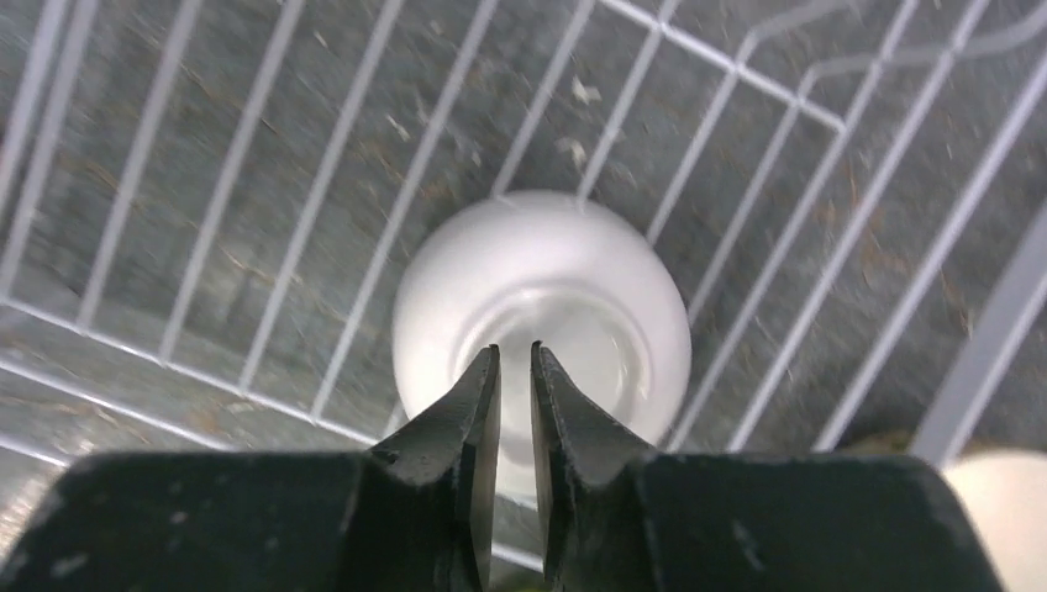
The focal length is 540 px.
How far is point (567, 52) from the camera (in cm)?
21.6
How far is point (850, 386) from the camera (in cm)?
25.2
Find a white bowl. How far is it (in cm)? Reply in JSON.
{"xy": [536, 268], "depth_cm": 15.9}
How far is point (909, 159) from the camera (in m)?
0.235
